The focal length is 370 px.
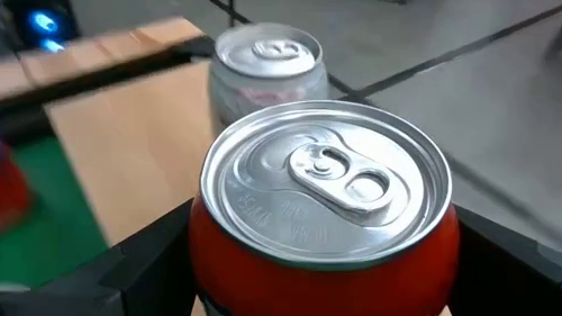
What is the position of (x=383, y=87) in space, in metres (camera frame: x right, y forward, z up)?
(0.527, 1.853, 0.362)

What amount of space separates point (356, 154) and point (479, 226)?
0.034 metres

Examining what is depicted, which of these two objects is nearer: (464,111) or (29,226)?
(29,226)

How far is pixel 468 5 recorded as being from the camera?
2.650m

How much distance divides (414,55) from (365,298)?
7.371ft

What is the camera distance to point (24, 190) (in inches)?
11.67

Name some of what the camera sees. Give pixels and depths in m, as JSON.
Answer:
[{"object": "shelf", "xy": [145, 169], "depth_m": 0.273}, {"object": "red can", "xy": [324, 225], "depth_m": 0.069}, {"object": "pale can", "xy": [266, 68], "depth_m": 0.164}]

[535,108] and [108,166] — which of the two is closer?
[108,166]

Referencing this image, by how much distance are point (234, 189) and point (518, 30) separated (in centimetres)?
293.2

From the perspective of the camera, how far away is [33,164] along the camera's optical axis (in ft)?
1.079

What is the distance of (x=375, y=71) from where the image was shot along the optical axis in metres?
1.955

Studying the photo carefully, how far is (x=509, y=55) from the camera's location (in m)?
2.126

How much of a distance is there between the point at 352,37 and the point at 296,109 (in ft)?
7.505

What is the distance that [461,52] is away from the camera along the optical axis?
2.144 metres

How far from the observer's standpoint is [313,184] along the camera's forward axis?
2.98 inches

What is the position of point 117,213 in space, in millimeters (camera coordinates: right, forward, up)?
(-109, 247, -37)

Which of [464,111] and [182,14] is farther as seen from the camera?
[182,14]

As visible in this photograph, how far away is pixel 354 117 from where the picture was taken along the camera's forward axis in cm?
9.4
